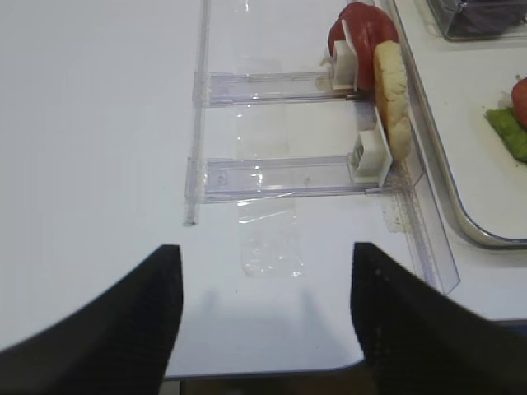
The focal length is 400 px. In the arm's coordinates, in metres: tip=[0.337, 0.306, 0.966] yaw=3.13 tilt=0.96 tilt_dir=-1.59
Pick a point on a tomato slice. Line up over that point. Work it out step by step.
Tomato slice: pixel (372, 28)
Spot straight below the gripper: (262, 363)
Error right in the image: about 0.091 m
Error up in the image: about 0.240 m
Image right, in the arm's axes = (cos(yaw), sin(yaw)) = (cos(3.13), sin(3.13)) = (-1.000, 0.012)
Image up, in the arm's axes = (-sin(yaw), cos(yaw)) = (-0.012, -1.000)
Move = error right * image right + error up * image up = 0.091 * (-1.000, 0.012) + 0.240 * (-0.012, -1.000) = (-0.094, -0.239) m
New position = tip + move = (0.337, 0.306) + (-0.094, -0.239) = (0.243, 0.067) m
Length of the move = sqrt((-0.094)^2 + (-0.239)^2) = 0.257 m
Already lined up (within 0.02 m)? 0.257 >= 0.02, so no
